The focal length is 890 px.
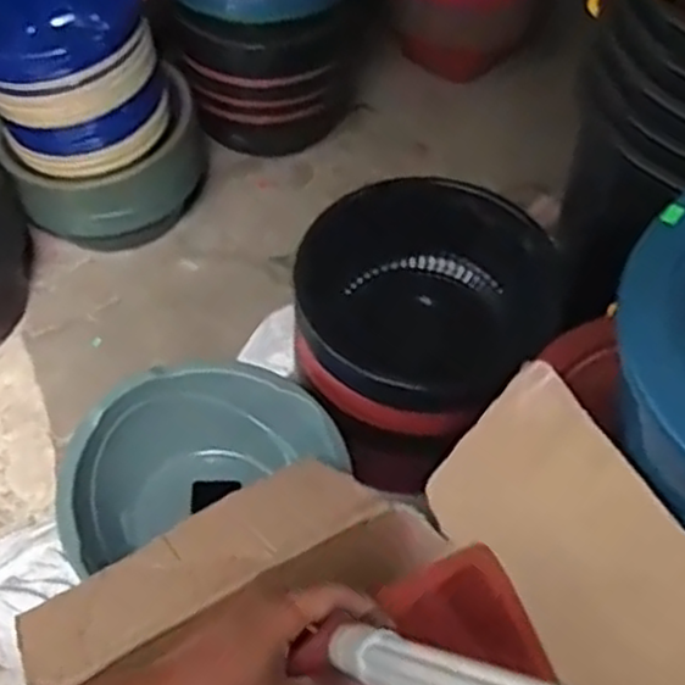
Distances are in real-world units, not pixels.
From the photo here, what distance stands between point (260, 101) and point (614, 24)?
2.438 feet

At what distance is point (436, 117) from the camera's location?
2100mm

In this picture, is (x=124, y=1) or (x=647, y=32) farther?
(x=124, y=1)

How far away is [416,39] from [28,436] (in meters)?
1.18

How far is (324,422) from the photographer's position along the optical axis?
123.2 cm

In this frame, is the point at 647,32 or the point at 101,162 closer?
the point at 647,32

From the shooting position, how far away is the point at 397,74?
6.790 ft

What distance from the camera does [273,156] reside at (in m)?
1.93

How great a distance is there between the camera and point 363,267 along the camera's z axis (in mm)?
1394

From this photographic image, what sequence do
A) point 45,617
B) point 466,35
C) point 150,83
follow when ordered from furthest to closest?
point 466,35 > point 150,83 > point 45,617

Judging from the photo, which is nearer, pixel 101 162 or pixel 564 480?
pixel 564 480

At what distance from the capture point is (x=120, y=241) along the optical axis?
174.3cm

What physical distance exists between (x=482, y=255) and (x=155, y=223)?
0.69m

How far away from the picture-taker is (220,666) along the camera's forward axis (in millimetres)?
451

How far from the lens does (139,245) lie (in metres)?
1.76

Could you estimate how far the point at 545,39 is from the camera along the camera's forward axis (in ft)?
6.99

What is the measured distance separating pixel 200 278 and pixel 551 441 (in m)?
1.07

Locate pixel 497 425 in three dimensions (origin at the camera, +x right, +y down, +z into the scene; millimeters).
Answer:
(158, 88, 914)

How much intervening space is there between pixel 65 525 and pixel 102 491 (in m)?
0.10

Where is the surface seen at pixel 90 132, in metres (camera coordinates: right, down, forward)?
(-0.452, -0.370, 1.612)

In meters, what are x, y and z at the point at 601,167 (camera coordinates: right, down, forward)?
(0.369, -0.245, 1.326)

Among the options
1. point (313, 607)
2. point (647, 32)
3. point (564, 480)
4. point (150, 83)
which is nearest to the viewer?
point (313, 607)

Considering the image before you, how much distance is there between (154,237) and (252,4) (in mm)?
468
